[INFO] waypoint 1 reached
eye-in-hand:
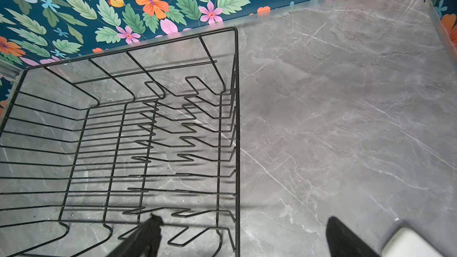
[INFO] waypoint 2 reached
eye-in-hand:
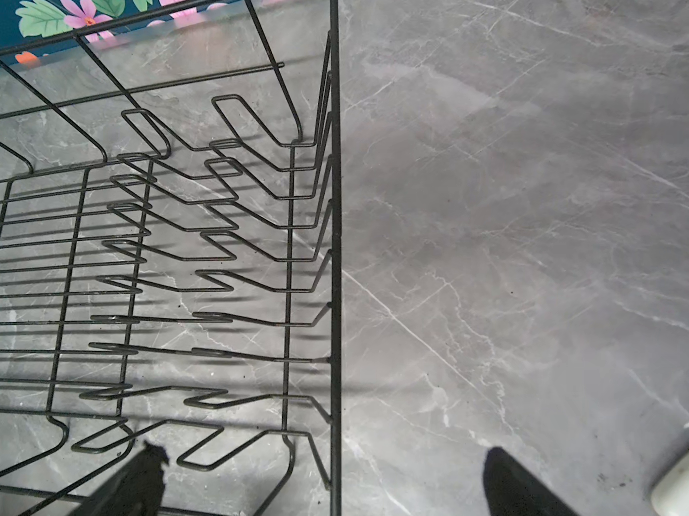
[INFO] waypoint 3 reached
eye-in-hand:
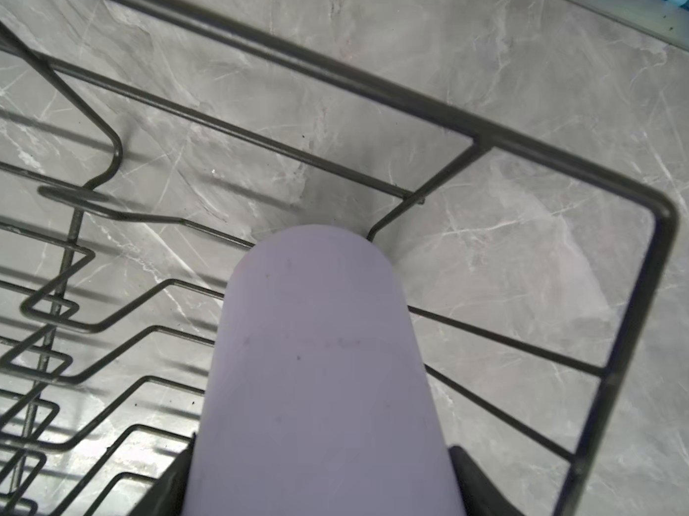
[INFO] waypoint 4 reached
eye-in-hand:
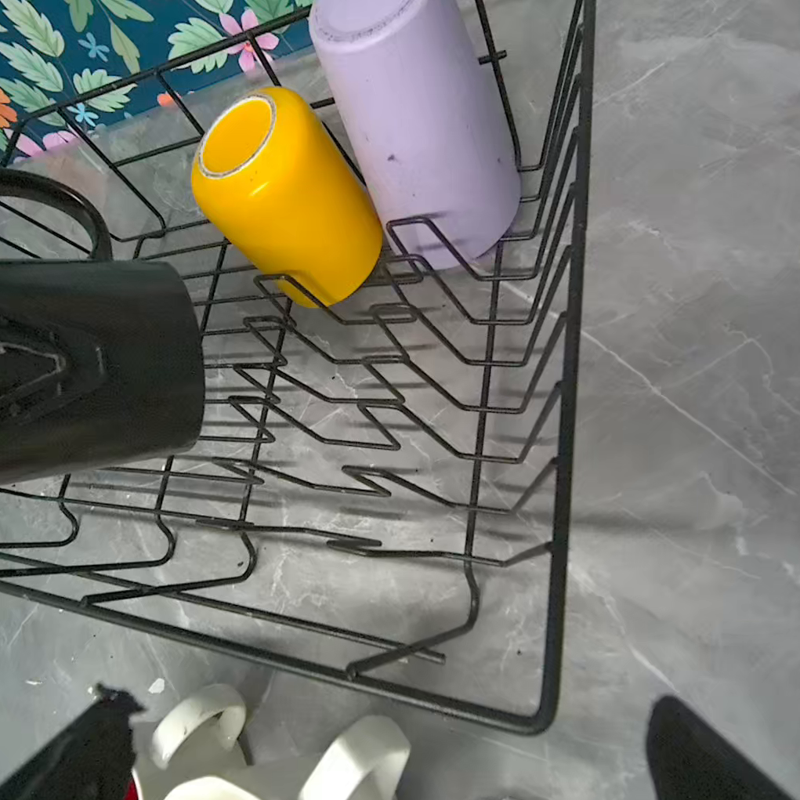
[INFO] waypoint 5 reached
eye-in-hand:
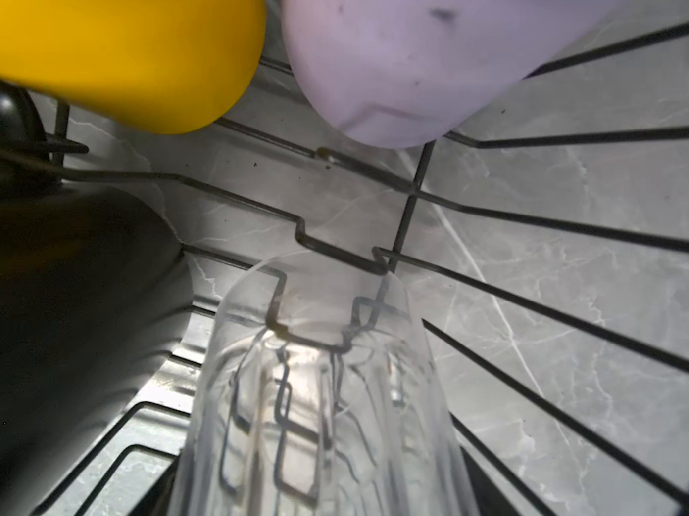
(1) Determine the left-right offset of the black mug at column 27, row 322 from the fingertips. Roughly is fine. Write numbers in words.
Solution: Six centimetres to the left
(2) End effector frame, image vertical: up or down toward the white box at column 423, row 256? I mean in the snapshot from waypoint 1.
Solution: Down
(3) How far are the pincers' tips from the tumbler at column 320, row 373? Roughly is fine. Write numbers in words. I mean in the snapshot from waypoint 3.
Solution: Three centimetres
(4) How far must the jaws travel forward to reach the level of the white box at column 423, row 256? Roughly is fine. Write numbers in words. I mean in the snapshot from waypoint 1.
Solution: Six centimetres
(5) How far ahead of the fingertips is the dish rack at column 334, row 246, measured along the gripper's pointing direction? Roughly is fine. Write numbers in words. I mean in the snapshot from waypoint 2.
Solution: Ten centimetres
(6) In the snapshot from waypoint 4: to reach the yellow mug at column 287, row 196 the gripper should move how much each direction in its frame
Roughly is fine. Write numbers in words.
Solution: Five centimetres to the left / six centimetres up / twenty-four centimetres forward
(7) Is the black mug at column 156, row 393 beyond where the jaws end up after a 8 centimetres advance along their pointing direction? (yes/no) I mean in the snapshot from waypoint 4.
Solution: Yes
